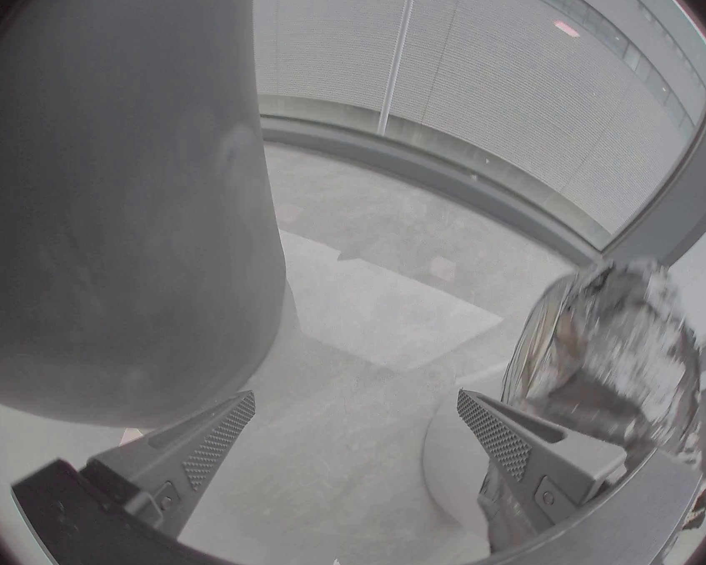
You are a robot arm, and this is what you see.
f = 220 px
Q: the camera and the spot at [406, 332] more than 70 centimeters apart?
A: No.
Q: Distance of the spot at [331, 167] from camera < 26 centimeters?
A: No.
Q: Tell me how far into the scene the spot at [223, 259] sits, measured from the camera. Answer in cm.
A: 10.5 centimeters.
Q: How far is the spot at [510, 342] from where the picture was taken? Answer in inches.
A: 11.8 inches.
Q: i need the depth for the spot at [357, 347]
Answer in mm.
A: 265 millimeters.
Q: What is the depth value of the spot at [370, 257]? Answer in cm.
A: 34.7 centimeters.
